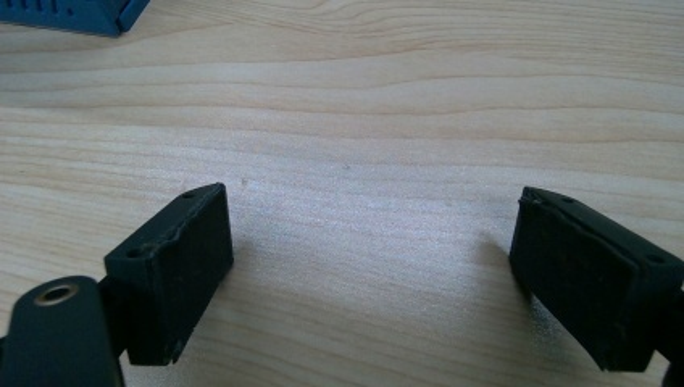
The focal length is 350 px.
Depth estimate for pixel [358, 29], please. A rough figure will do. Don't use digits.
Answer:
fourteen centimetres
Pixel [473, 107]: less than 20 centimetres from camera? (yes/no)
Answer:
yes
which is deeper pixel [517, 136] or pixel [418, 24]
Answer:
pixel [418, 24]
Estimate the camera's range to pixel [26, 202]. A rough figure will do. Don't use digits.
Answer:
eleven centimetres
